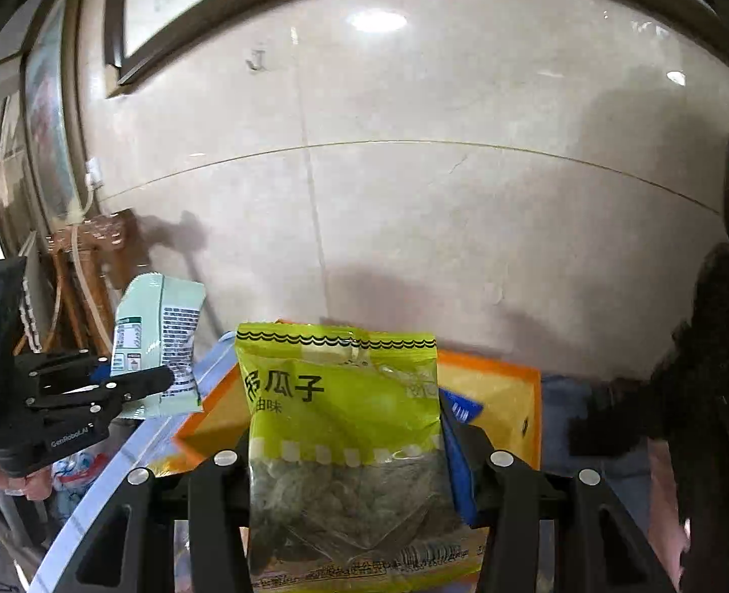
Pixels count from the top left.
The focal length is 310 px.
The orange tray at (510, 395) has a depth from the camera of 30 cm.
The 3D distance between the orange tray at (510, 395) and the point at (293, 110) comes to 40 cm.
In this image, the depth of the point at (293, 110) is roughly 31 cm.
